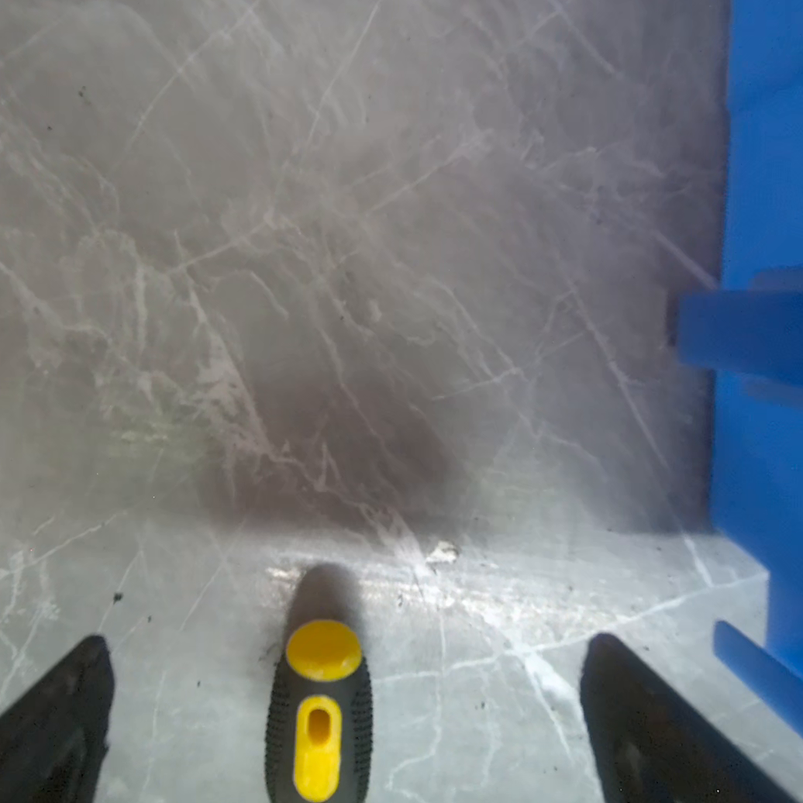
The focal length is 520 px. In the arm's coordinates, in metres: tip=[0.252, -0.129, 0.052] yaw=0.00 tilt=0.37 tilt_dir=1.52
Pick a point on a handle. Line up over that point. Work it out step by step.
Handle: at (318, 725)
Spot straight below the gripper: (346, 561)
Offset right in the picture ≈ -0.007 m
Offset up in the picture ≈ -0.027 m
Picture right, in the arm's axes = (cos(yaw), sin(yaw)) = (cos(0.00), sin(0.00)) = (1.000, 0.000)
Picture up, in the arm's axes = (-sin(yaw), cos(yaw)) = (0.000, 1.000)
Move = offset right × picture right + offset up × picture up = -0.007 × (1.000, 0.000) + (-0.027) × (0.000, 1.000) = (-0.007, -0.027) m
Goal = tip + move = (0.252, -0.129) + (-0.007, -0.027) = (0.245, -0.156) m
Length of the move = √((-0.007)² + (-0.027)²) = 0.028 m
Lined up already (within 0.02 m)? 0.028 ≥ 0.02, so no
